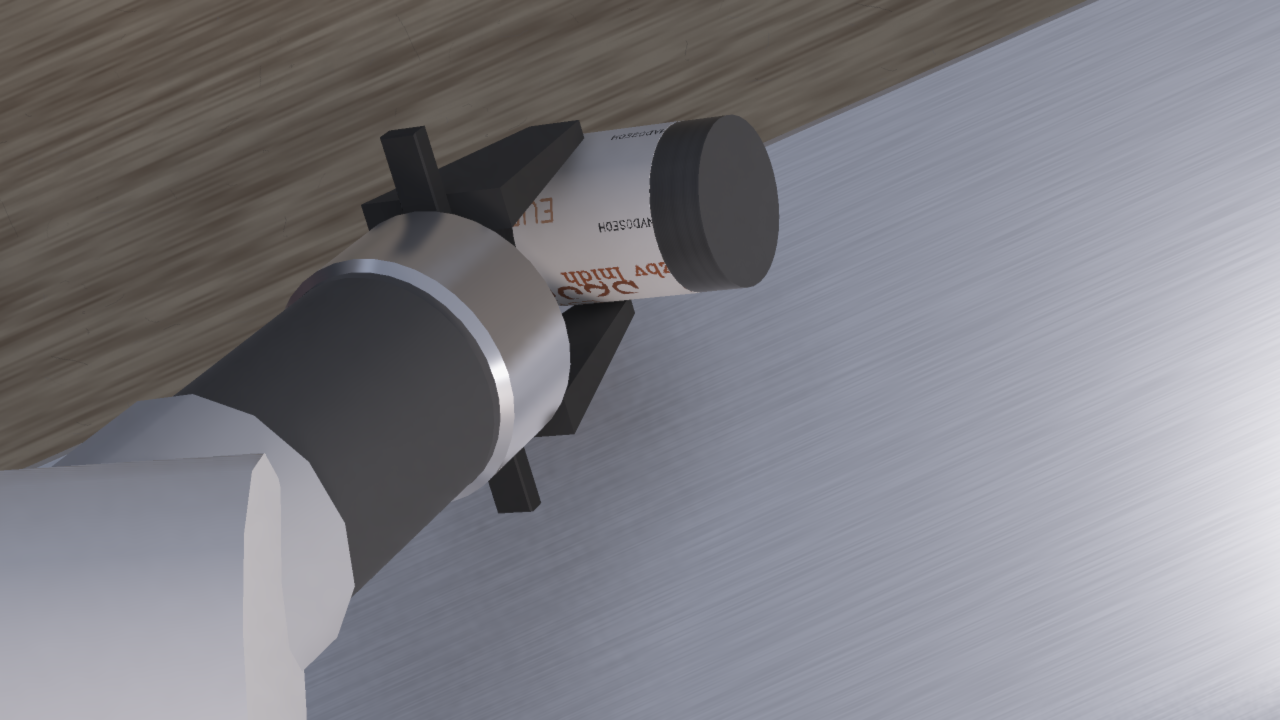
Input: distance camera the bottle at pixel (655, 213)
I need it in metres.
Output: 0.770 metres.
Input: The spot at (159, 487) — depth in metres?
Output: 0.577 metres.
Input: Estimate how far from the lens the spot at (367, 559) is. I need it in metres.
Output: 0.656 metres.
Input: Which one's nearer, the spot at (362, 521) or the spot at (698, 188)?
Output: The spot at (362, 521).
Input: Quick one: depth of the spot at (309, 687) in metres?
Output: 1.022 metres.
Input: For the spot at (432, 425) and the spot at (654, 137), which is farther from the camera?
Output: The spot at (654, 137).
